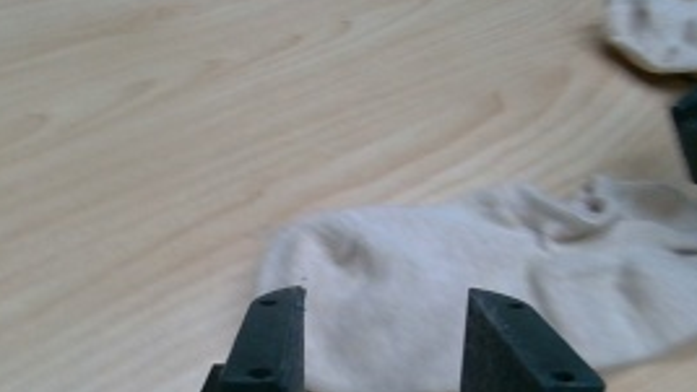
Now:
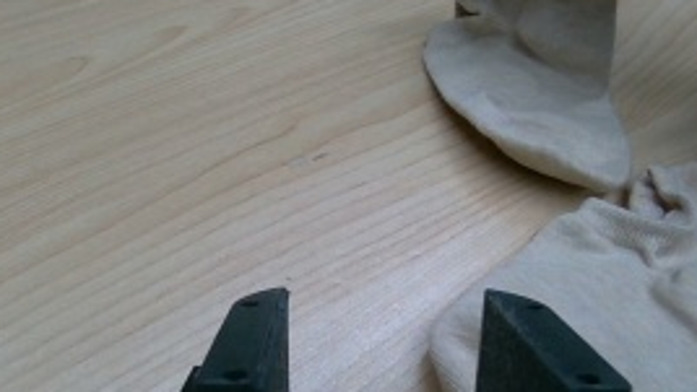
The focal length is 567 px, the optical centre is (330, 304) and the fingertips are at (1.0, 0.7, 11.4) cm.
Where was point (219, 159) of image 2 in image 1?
[177, 229]
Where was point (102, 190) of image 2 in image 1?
[44, 266]
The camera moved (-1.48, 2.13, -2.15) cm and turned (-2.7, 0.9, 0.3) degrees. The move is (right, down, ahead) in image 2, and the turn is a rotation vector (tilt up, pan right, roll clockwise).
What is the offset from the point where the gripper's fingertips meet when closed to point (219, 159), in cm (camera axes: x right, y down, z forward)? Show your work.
Match in image 1: (177, 229)
Lens distortion: small
Without the rotation = (177, 229) rotated by (2.7, -0.9, -0.3) degrees = (166, 202)
Shift in x = 166 - 219 = -53 px
Pixels from centre = 166 - 330 = -164 px
Depth = (focal length * move right - pixels from centre * move ahead) / shift = (567 * (-1.48) - (-164) * (-2.15)) / (-53) = (-839.16 - 352.6) / (-53) = -1191.76 / (-53) = 22.5 cm
Right of the camera = (x - centre x) * depth / focal length = (219 - 330) * 22.5 / 567 = -4.4 cm
Down from the camera = (y - centre y) * depth / focal length = (159 - 304) * 22.5 / 567 = -5.8 cm
From the fingertips = (right, down, depth) - fingertips = (-4.4, -5.8, 22.5) - (1.0, 0.7, 11.4) = (-5.4, -6.5, 11.1) cm
Is that point where the fingertips would close? no
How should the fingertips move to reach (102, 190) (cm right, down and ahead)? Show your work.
Match in image 1: (44, 266)
Lens distortion: small
Without the rotation = (44, 266) rotated by (2.7, -0.9, -0.3) degrees = (31, 240)
Shift in x = 31 - 102 = -71 px
Pixels from centre = 31 - 330 = -299 px
Depth = (focal length * move right - pixels from centre * move ahead) / shift = (567 * (-1.48) - (-299) * (-2.15)) / (-71) = (-839.16 - 642.85) / (-71) = -1482.01 / (-71) = 20.9 cm
Right of the camera = (x - centre x) * depth / focal length = (102 - 330) * 20.9 / 567 = -8.4 cm
Down from the camera = (y - centre y) * depth / focal length = (190 - 304) * 20.9 / 567 = -4.2 cm
From the fingertips = (right, down, depth) - fingertips = (-8.4, -4.2, 20.9) - (1.0, 0.7, 11.4) = (-9.4, -4.9, 9.5) cm
Is that point where the fingertips would close? no
